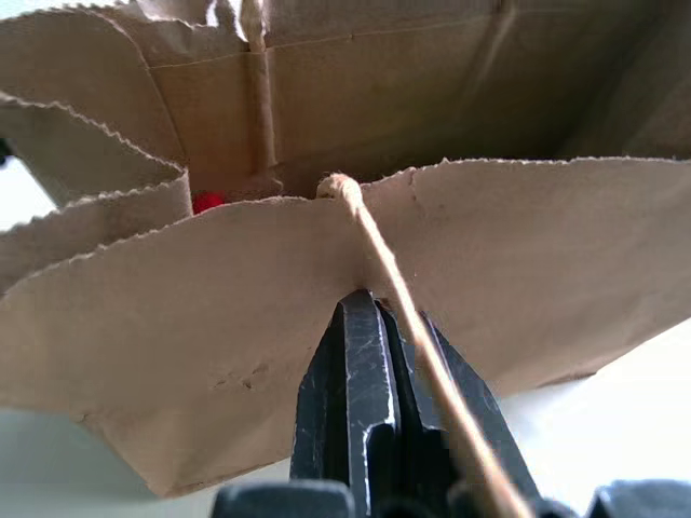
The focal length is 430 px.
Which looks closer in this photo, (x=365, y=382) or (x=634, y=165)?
(x=365, y=382)

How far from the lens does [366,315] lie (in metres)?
0.086

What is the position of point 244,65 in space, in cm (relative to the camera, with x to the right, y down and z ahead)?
(-4.0, -8.1, 17.4)

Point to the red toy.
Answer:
(208, 201)

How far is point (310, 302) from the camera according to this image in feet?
0.328

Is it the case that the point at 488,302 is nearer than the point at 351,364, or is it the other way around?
the point at 351,364

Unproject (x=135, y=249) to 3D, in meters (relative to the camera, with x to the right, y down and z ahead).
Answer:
(-0.035, -0.002, 0.072)

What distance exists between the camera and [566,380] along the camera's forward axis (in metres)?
0.226

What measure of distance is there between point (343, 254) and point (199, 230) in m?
0.030

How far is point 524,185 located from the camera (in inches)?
3.79

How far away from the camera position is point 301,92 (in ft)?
0.630

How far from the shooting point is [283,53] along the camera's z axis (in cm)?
17.8

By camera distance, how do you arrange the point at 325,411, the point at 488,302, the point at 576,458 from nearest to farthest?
the point at 325,411 < the point at 488,302 < the point at 576,458

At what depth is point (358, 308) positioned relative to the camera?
8.9cm

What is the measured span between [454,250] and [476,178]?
2.2cm

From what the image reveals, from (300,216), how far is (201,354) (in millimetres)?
46

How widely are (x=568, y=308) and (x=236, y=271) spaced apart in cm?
12.3

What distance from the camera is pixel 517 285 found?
12.8 cm
